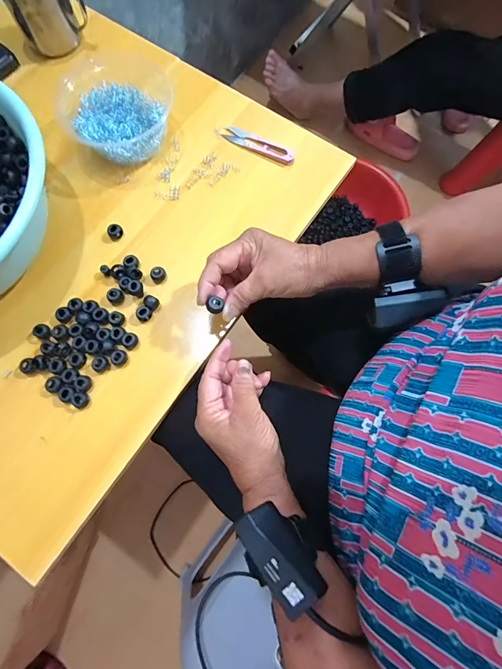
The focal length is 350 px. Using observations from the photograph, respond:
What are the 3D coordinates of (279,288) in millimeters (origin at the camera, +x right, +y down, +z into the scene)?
(27, -43, 329)

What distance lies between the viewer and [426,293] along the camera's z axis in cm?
32.9

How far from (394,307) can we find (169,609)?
952mm

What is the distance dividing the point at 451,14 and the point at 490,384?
1.460 metres

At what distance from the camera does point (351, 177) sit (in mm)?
940

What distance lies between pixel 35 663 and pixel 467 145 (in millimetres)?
1723

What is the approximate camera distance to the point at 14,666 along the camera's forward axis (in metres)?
0.635

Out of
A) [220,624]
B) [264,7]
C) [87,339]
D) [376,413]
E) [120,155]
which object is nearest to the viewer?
[376,413]

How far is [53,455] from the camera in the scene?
36.3 centimetres

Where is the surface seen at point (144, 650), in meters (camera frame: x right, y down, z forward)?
(-0.248, 0.738, 0.806)

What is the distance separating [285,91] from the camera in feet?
3.197

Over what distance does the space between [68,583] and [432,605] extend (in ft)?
2.671

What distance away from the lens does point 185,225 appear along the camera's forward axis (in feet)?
1.426

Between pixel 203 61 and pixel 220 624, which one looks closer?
pixel 220 624

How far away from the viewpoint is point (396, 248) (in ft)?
1.018

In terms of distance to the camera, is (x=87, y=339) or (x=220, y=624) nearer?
(x=87, y=339)

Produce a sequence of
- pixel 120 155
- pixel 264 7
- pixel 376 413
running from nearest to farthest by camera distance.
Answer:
pixel 376 413, pixel 120 155, pixel 264 7

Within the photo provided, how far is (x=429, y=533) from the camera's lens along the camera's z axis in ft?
0.609

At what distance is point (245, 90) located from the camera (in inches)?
42.12

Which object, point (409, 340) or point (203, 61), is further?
point (203, 61)

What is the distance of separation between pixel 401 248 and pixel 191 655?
592 mm

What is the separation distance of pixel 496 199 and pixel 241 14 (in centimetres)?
110.2

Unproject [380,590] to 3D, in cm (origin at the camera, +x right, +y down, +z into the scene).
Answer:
(7.3, 14.5, 19.6)
